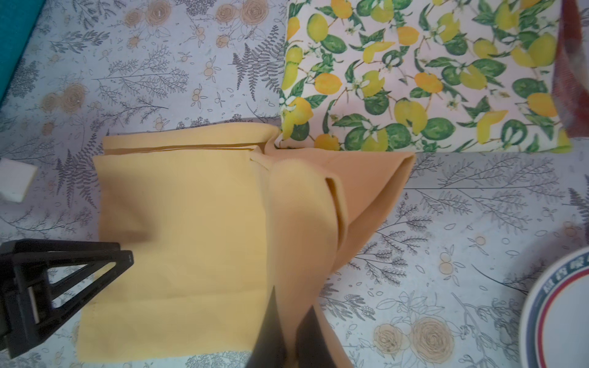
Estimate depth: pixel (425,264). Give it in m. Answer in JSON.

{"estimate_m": 0.210}

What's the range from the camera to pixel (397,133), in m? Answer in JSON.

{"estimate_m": 0.171}

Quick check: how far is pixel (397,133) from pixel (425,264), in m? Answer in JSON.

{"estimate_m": 0.132}

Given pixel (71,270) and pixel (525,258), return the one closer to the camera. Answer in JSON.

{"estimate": "pixel (525,258)"}

